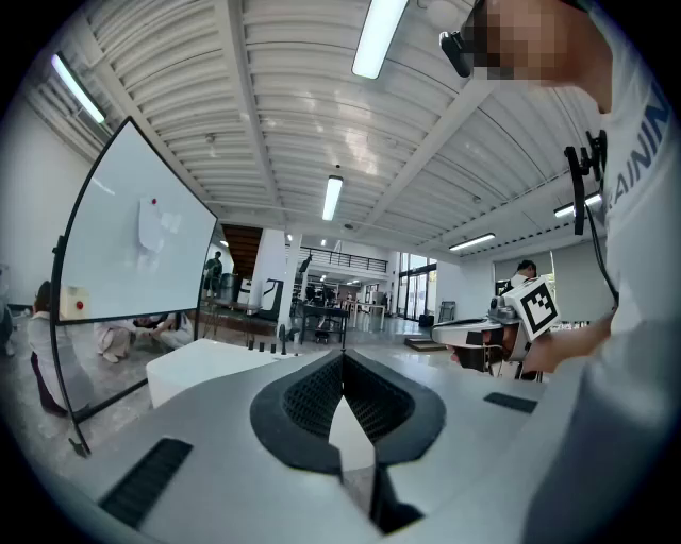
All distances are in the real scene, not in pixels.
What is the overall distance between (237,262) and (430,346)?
651.3cm

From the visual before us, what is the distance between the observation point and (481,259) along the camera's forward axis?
4.078 meters

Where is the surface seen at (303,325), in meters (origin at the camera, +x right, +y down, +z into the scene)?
(-0.838, 1.205, 3.417)

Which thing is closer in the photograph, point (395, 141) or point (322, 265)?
point (395, 141)

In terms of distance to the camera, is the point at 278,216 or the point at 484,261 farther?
the point at 484,261

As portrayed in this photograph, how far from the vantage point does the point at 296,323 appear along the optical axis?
3.775 meters

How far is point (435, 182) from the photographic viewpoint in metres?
1.972

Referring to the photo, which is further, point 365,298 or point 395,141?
point 365,298

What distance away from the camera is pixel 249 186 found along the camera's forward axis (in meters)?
2.606

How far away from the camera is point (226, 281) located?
435.8cm

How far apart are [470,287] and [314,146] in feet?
18.579

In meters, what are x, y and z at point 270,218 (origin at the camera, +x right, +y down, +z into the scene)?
(-1.802, -1.364, 3.792)

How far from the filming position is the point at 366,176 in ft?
7.150

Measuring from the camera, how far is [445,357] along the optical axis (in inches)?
121.93

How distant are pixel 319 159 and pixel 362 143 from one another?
641 millimetres

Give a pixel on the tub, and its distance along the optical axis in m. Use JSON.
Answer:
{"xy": [202, 366], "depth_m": 0.821}

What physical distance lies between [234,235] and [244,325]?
277.6 centimetres

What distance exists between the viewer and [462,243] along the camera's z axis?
3118mm
